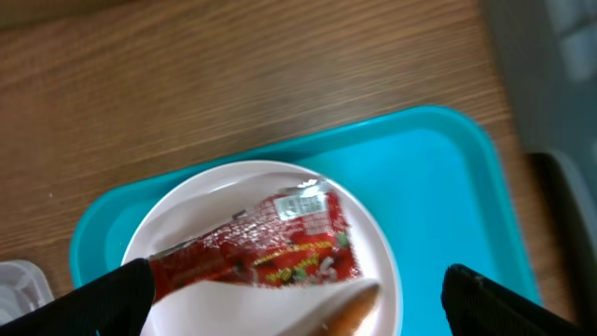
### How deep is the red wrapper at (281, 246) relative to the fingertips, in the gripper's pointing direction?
0.079 m

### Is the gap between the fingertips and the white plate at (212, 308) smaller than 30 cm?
Yep

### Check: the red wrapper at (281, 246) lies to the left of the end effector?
Yep

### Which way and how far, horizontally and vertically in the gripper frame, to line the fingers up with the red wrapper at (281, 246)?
Left by 0.011 m and down by 0.056 m

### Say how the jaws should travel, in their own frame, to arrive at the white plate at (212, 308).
Left by 0.062 m, down by 0.113 m and forward by 0.080 m

